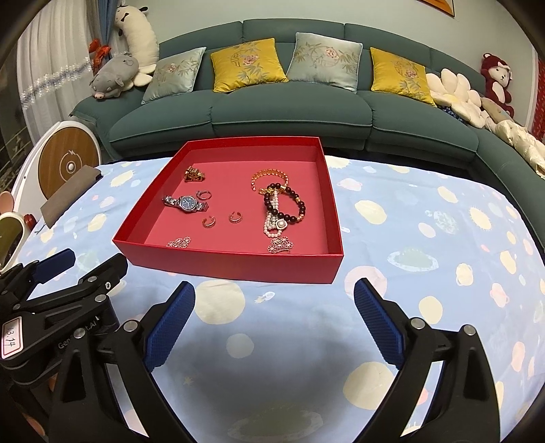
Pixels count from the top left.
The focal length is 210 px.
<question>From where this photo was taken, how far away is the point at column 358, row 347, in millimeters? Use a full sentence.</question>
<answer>The range from the camera to the point at column 358, row 347 is 149 millimeters.</answer>
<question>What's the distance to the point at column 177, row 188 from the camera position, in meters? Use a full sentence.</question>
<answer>Measured from the camera, the point at column 177, row 188 is 0.323 meters away.</answer>
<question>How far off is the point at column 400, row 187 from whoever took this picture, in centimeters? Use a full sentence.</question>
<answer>Looking through the camera, the point at column 400, row 187 is about 30.6 centimeters away.</answer>
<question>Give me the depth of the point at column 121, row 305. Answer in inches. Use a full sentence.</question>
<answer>The range from the camera to the point at column 121, row 305 is 7.0 inches.</answer>
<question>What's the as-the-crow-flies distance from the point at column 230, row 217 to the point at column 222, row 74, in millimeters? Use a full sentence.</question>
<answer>The direct distance between the point at column 230, row 217 and the point at column 222, row 74 works out to 1122 millimeters.</answer>
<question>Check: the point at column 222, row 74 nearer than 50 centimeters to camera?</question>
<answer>Nope.</answer>
